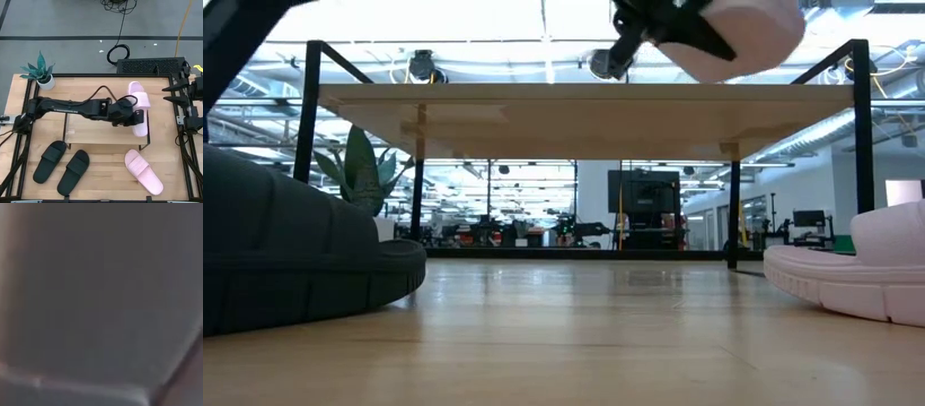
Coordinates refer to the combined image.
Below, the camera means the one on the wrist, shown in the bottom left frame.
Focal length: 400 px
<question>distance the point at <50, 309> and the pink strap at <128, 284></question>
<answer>about 0.010 m</answer>
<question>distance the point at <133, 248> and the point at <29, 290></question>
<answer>about 0.013 m</answer>
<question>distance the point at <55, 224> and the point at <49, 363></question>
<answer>about 0.020 m</answer>
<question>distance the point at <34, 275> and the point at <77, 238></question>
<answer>about 0.007 m</answer>
